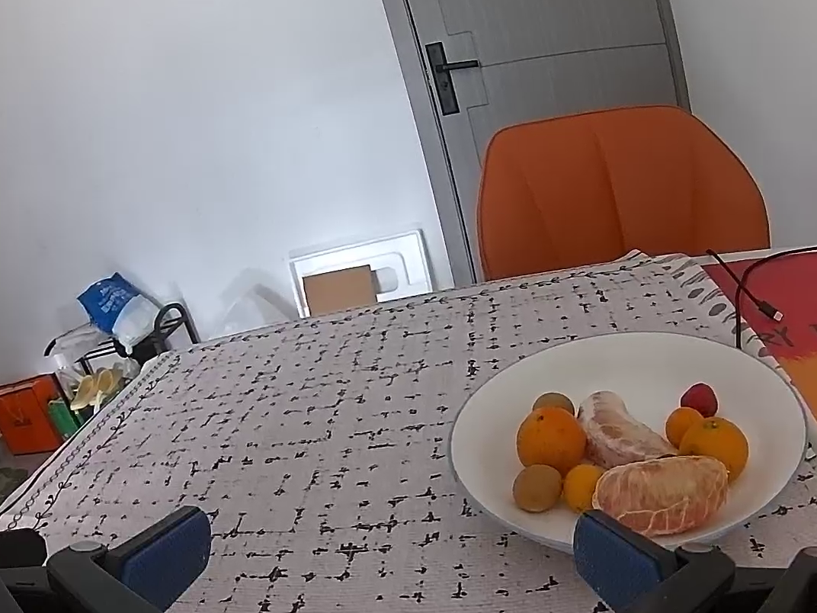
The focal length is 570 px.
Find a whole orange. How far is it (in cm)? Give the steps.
Location: (552, 435)
Opposite edges: (518, 430), (584, 446)
Span in the image = sqrt((584 - 518)^2 + (446 - 430)^2) = 68 px
Real span: about 3.9 cm
Depth = focal length * real span / span in the image = 570 * 3.9 / 68 = 32.7 cm
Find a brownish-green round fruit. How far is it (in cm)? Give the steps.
Location: (539, 483)
Opposite edges: (513, 488), (562, 488)
Span in the image = 562 - 513 = 49 px
Real span: about 2.6 cm
Depth = focal length * real span / span in the image = 570 * 2.6 / 49 = 30.2 cm
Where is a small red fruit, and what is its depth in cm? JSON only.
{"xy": [700, 397], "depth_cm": 30.8}
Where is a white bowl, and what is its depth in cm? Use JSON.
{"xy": [649, 370], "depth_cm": 35.8}
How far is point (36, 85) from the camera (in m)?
1.712
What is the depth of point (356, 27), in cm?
154.7
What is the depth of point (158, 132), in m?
1.783
